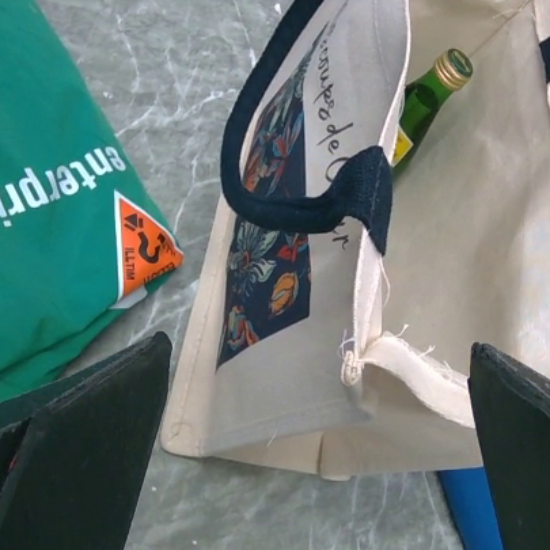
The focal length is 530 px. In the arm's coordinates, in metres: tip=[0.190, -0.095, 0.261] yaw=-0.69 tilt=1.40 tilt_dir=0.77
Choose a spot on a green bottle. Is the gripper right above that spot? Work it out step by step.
Green bottle: at (427, 94)
Where the gripper would land: (116, 470)
Offset right in the picture: about 0.139 m
Offset up in the picture: about 0.269 m
Picture right, in the arm's axes = (cos(yaw), sin(yaw)) = (cos(-0.69), sin(-0.69)) = (0.771, -0.637)
Picture up, in the arm's axes = (-sin(yaw), cos(yaw)) = (0.637, 0.771)
Move = offset right * picture right + offset up * picture up = 0.139 * (0.771, -0.637) + 0.269 * (0.637, 0.771) = (0.279, 0.119) m
Goal = tip + move = (0.190, -0.095) + (0.279, 0.119) = (0.469, 0.024) m
Distance to move = sqrt(0.279^2 + 0.119^2) = 0.303 m
Lined up (within 0.02 m)? 0.303 >= 0.02, so no
